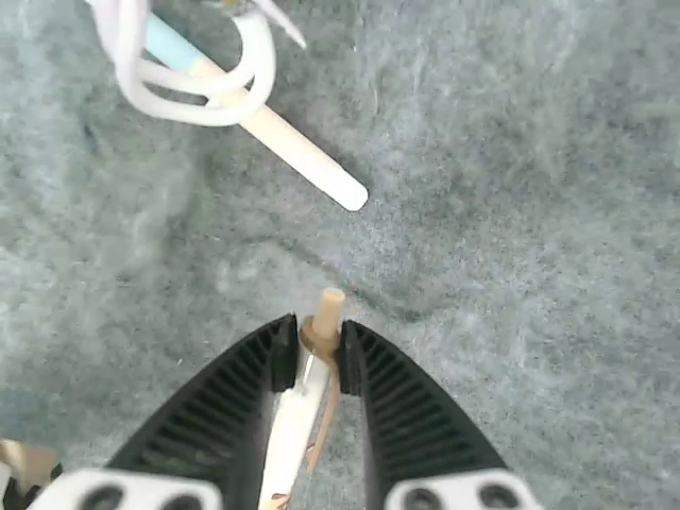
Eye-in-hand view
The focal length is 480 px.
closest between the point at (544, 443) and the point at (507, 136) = the point at (507, 136)
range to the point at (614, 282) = 19.1 cm
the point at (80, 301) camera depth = 21.3 cm
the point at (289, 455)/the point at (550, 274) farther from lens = the point at (550, 274)
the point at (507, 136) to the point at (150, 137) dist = 14.0 cm
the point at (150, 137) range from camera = 19.3 cm
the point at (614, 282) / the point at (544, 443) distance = 7.6 cm
